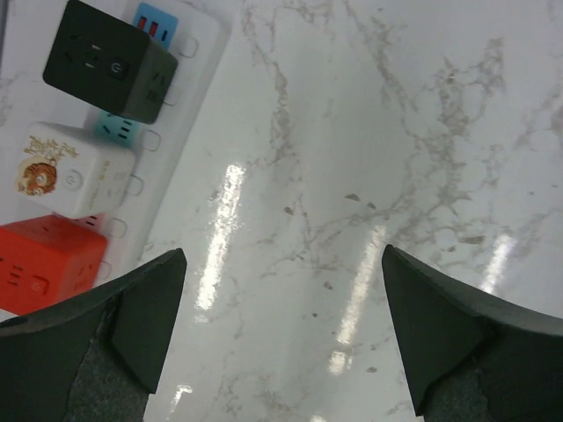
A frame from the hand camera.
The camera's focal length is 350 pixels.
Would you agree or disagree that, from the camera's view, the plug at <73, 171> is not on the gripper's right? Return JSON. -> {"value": "agree"}
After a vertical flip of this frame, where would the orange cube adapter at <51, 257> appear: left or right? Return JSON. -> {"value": "left"}
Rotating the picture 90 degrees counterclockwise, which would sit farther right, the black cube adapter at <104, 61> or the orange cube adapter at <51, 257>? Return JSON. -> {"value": "the orange cube adapter"}
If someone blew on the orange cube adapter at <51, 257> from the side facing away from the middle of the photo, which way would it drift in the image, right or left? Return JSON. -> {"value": "right"}
